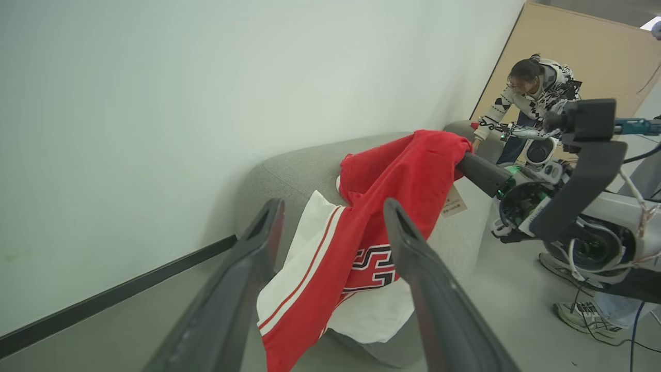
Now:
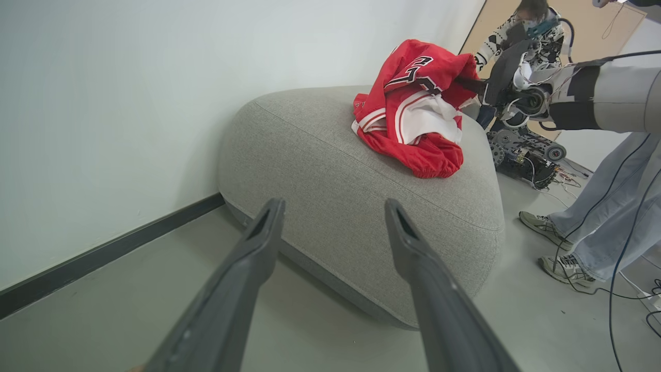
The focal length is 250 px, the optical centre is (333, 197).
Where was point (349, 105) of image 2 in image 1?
[338, 165]
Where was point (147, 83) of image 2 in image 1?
[181, 158]
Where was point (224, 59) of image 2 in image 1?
[240, 134]
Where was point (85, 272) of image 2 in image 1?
[127, 294]
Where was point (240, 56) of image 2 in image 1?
[253, 130]
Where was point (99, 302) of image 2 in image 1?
[135, 319]
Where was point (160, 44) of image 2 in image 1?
[191, 132]
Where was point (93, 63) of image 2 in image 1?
[145, 150]
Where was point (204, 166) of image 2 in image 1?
[224, 212]
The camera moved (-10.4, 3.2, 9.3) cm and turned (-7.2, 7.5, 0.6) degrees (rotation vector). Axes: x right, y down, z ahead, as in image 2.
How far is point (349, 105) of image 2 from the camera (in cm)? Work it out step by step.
Same point in image 1: (338, 165)
Lens distortion: small
With the camera's turn undone = (338, 165) rotated by (7.2, -7.5, -0.6) degrees = (304, 132)
Disparity in x = 304 - 349 = -45 px
Pixels from centre = 304 - 333 = -29 px
Depth = (focal length · move right - pixels from centre · move ahead) / disparity = (250 · (-10.4) - (-29) · 9.3) / (-45) = (-2600 - (-269.7)) / (-45) = -2330.3 / (-45) = 51.8 cm
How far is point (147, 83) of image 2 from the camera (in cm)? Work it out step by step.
Same point in image 1: (181, 158)
Lens distortion: too large to triangulate
Depth ≈ 35.5 cm
